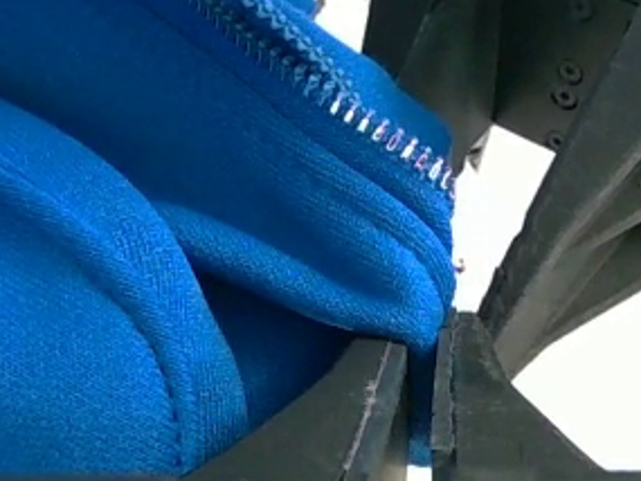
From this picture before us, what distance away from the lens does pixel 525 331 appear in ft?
0.546

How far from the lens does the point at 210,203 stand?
0.142 metres

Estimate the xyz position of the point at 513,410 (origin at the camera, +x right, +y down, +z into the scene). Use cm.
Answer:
(2.2, 1.9, 9.6)

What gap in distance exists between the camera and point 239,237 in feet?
0.462

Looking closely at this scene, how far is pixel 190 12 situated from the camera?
0.131 metres

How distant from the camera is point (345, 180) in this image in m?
0.134

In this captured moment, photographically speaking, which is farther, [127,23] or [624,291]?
[624,291]

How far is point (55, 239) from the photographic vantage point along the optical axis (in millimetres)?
132

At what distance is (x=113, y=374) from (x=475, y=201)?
340 millimetres

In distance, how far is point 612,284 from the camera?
0.182m

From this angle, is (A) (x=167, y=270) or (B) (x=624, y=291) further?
(B) (x=624, y=291)

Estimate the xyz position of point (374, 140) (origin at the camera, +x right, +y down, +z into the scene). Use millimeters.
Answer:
(8, -15, 134)

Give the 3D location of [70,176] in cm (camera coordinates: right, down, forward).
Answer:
(-3.6, -0.9, 13.5)

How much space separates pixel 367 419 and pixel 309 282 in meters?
0.042

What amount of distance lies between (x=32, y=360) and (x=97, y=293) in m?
0.012

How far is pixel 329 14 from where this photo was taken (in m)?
0.383

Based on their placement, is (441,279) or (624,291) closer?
(441,279)

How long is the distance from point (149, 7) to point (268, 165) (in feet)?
0.094

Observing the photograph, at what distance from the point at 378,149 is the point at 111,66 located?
4.2cm

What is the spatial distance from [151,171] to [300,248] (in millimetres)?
26

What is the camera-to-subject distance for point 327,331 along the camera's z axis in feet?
0.456
